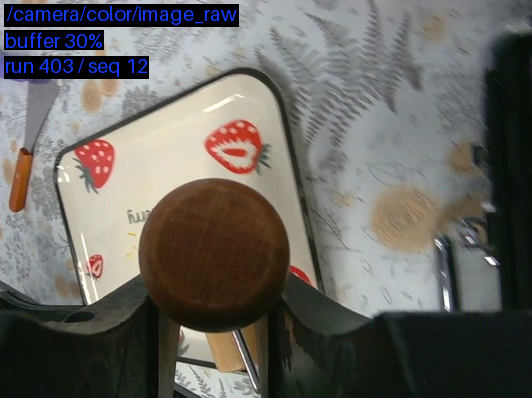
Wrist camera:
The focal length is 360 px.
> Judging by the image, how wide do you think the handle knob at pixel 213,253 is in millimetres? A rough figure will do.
35 millimetres
